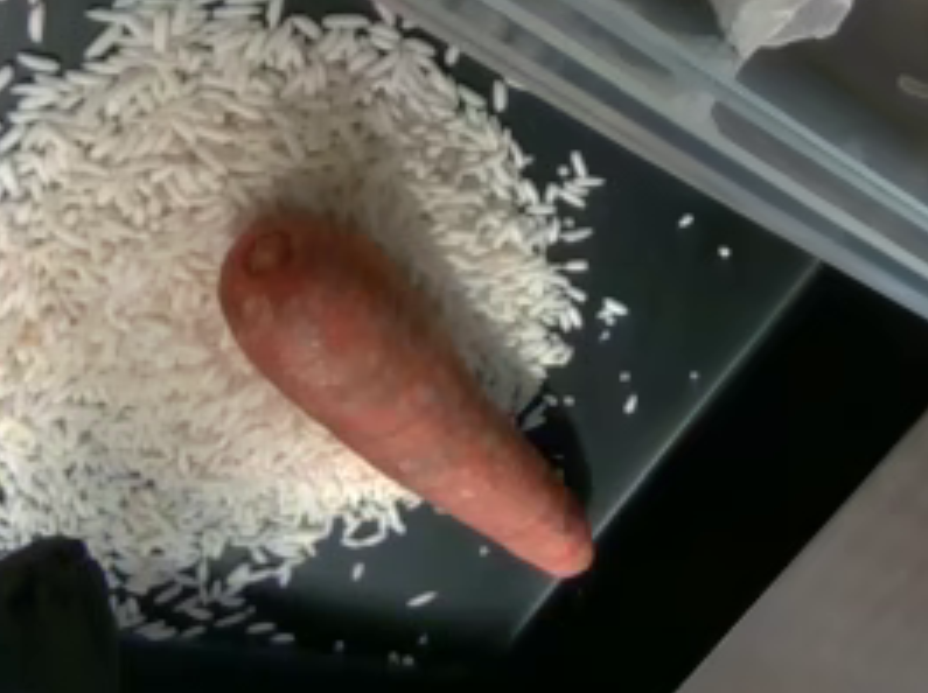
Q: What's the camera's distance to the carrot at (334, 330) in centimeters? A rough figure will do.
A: 18
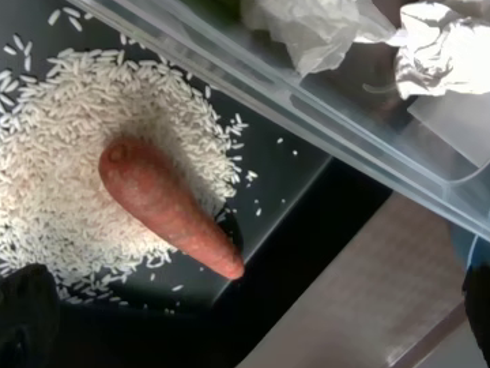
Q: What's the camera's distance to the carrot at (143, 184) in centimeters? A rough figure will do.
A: 18
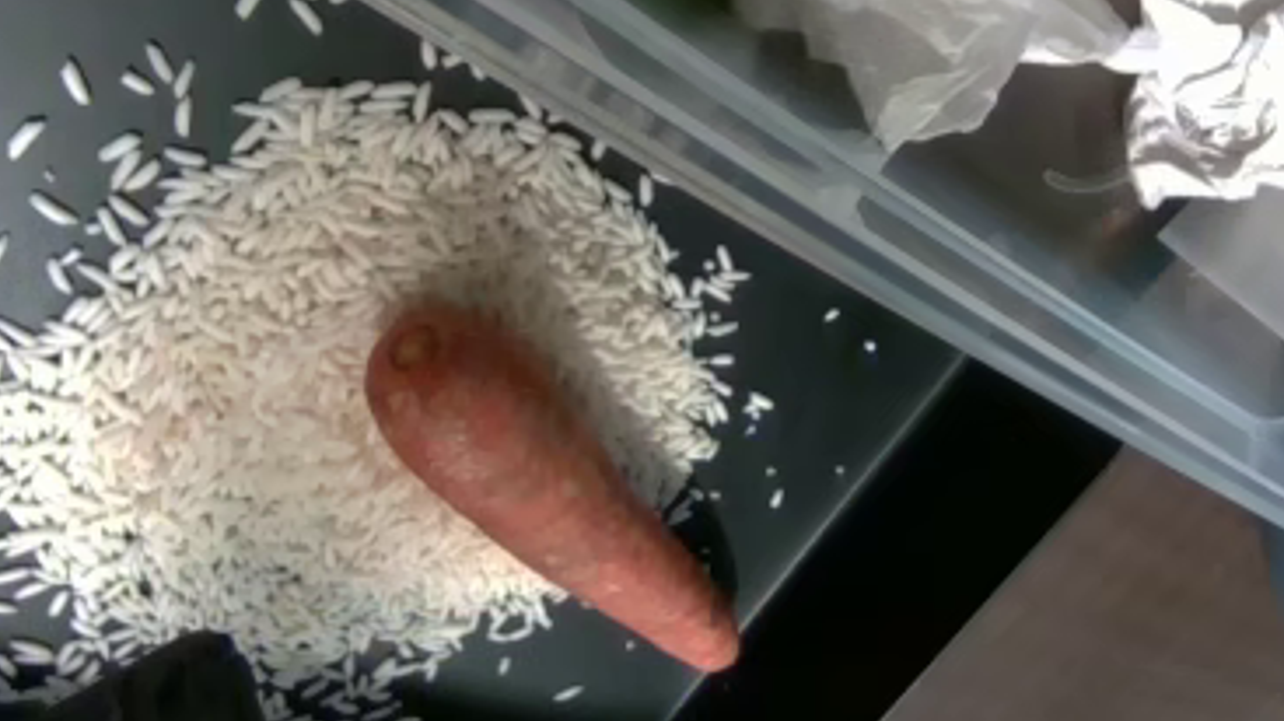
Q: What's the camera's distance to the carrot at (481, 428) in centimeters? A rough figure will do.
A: 18
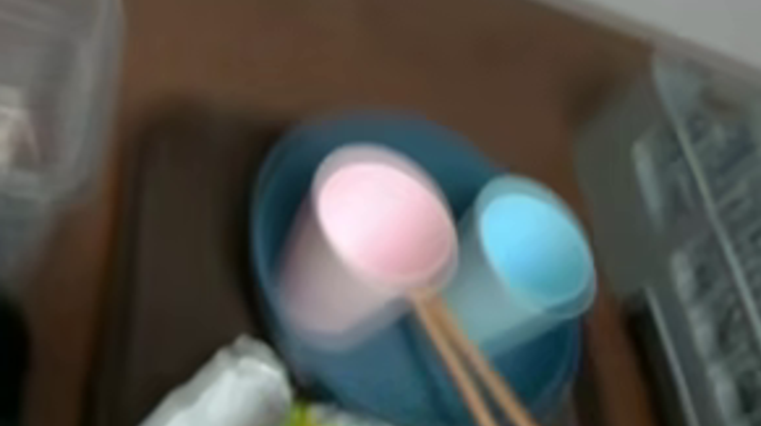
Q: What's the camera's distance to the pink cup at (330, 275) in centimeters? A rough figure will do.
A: 40
